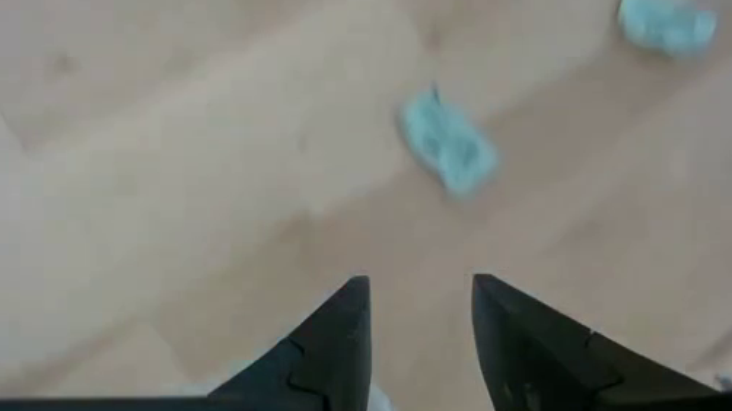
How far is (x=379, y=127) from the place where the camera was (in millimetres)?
240

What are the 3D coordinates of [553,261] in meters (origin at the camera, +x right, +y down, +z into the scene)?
(0.102, 0.031, 0.254)

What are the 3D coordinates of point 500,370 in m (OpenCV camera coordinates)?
(0.025, 0.031, 0.087)

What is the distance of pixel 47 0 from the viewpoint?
0.22 meters

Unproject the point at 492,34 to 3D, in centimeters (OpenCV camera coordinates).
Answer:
(6.7, -9.2, 25.1)

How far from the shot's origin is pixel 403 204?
24.1 cm

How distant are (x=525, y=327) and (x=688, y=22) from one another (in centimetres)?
27.9

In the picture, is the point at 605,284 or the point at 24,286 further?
the point at 605,284

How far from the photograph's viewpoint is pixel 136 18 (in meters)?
0.22

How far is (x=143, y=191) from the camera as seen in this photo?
0.22m

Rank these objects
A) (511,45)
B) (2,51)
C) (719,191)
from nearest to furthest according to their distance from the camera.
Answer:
1. (2,51)
2. (511,45)
3. (719,191)

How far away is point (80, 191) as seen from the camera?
0.22 metres

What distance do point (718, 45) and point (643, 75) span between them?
0.06 meters

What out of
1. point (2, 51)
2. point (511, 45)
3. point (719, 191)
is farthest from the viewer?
point (719, 191)

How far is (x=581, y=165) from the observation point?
0.26 m

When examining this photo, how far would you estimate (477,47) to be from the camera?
24.9cm

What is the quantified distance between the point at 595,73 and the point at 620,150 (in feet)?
0.15

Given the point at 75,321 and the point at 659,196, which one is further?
the point at 659,196

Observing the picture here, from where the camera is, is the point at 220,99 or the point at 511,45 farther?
the point at 511,45

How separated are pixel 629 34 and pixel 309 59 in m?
0.18

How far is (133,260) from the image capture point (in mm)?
220

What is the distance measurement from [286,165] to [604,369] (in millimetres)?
189

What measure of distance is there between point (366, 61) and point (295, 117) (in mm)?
46
